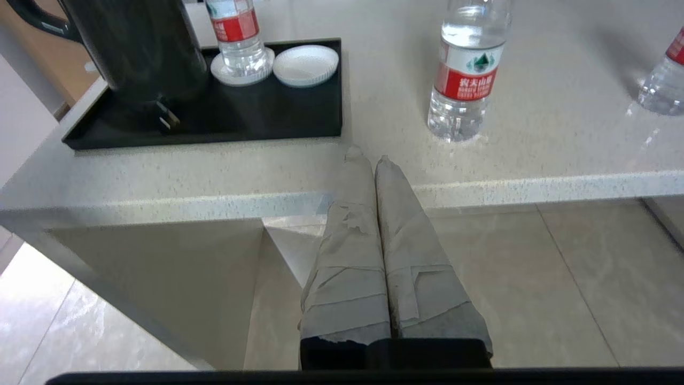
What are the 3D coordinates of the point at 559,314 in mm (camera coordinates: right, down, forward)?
(674, 375, 1064)

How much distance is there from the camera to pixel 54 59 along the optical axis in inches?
62.01

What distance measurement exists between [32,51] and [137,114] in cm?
157.7

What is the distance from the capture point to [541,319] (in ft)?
3.48

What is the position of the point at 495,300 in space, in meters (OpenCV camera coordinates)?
(0.487, 0.341, 1.100)

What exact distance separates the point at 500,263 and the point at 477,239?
0.363 feet

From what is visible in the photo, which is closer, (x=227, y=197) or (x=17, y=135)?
(x=227, y=197)

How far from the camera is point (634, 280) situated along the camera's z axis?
1.11 meters

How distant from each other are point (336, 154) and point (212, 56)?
13.16 inches

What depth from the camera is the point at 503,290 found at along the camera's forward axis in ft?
3.66

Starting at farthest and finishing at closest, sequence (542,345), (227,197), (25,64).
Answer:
(25,64) → (542,345) → (227,197)

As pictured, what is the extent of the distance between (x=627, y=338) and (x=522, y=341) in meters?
0.31

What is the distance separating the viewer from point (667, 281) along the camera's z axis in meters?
1.10

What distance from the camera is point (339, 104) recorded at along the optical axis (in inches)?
16.64

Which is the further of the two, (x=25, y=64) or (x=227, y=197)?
(x=25, y=64)

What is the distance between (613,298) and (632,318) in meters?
0.07

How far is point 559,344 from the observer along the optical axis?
3.332 ft

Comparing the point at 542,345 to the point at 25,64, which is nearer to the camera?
the point at 542,345

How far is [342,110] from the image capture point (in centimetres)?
41.4

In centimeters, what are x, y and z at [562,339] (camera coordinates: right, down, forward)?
(65.8, 43.7, 102.2)

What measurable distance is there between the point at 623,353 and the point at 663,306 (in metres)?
0.23

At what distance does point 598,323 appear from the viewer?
104.3 centimetres

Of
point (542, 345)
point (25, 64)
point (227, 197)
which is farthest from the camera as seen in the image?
point (25, 64)
